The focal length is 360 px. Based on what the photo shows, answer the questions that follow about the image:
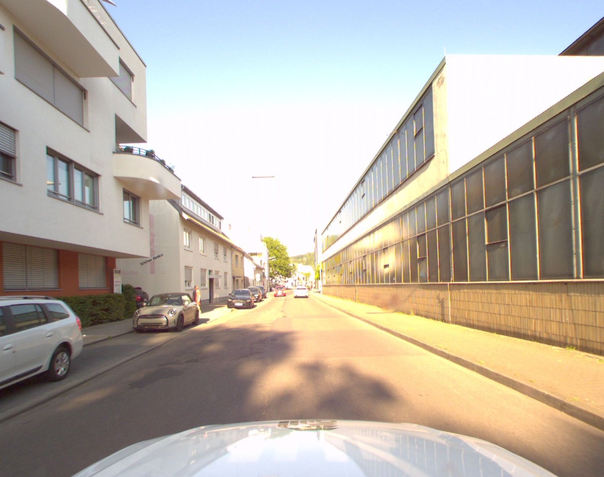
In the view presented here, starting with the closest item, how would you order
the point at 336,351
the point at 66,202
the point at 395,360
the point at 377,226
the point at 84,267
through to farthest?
1. the point at 395,360
2. the point at 336,351
3. the point at 66,202
4. the point at 84,267
5. the point at 377,226

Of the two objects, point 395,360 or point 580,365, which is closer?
point 580,365

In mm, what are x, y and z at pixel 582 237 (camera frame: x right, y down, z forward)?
(5132, -10, 6644)

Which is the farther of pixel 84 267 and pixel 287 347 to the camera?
pixel 84 267

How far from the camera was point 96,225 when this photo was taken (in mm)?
14219

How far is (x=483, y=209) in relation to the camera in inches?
387

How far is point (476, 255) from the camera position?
33.4 feet

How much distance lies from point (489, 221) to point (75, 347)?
10.1m

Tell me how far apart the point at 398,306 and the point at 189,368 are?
12.0 metres

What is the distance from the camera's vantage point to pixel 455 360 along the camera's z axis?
681cm

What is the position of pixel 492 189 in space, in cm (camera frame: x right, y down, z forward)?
(493, -123, 955)

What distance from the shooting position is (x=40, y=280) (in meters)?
13.1

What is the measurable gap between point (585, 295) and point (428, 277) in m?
7.32

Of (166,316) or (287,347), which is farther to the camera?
(166,316)

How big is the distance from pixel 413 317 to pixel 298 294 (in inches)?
1150

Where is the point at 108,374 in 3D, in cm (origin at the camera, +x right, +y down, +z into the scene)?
(-387, 270, 695)

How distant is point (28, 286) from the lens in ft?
41.0

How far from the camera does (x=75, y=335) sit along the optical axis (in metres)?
6.88

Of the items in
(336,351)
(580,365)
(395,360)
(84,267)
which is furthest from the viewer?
(84,267)

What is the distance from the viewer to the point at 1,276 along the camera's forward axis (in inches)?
444

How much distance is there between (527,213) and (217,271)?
96.3 ft

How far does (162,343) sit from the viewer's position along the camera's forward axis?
10.8 m

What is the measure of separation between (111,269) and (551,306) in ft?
58.9
